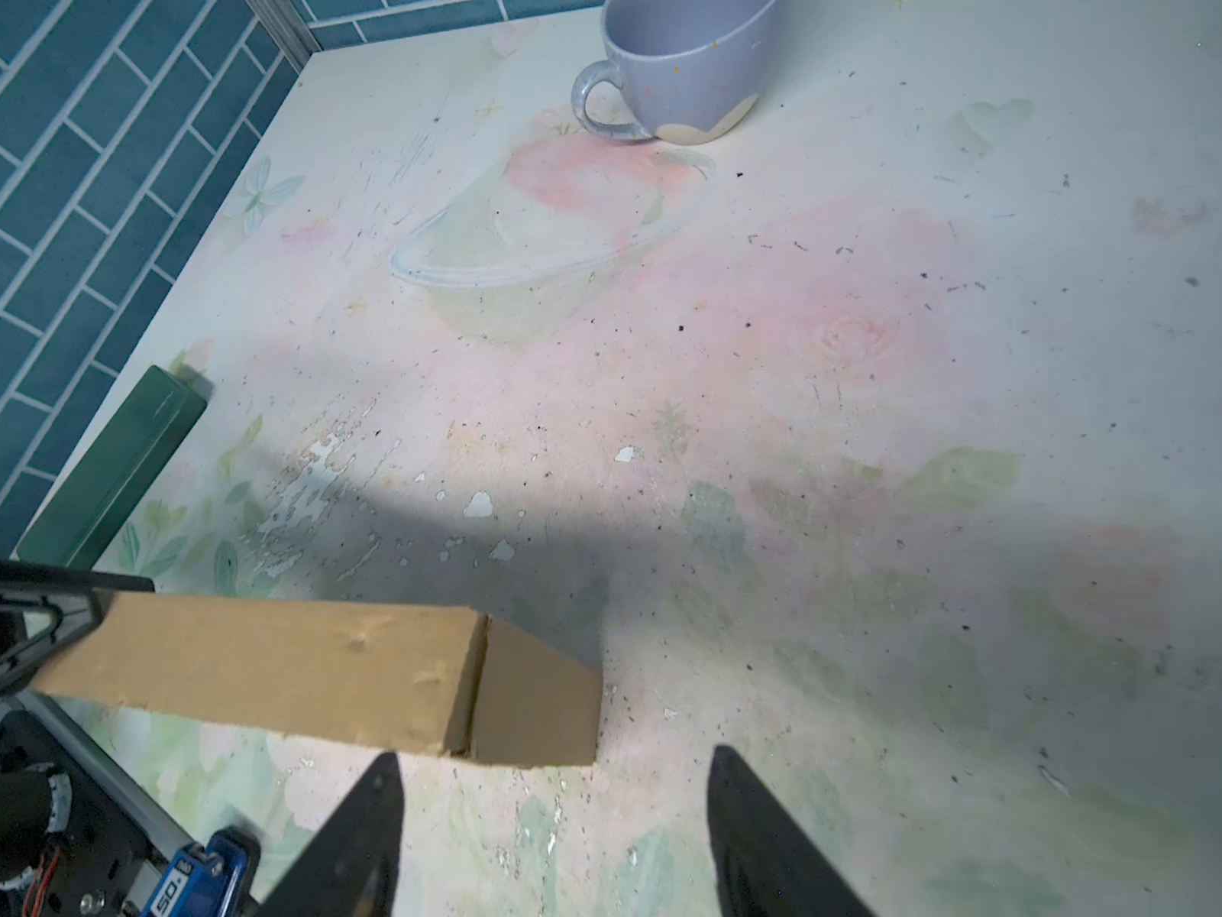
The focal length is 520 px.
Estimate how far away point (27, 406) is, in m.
0.546
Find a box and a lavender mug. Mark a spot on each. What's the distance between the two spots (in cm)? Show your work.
Box: at (420, 679), depth ~ 15.5 cm
Lavender mug: at (680, 81), depth ~ 32.4 cm
Difference across the image ~ 31.4 cm
Depth difference = 32.4 - 15.5 = 16.9 cm
Straight-line distance = sqrt(difference across the image**2 + depth difference**2) = sqrt(31.4**2 + 16.9**2) = 35.7 cm
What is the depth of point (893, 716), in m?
0.231
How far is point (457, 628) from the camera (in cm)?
16.0
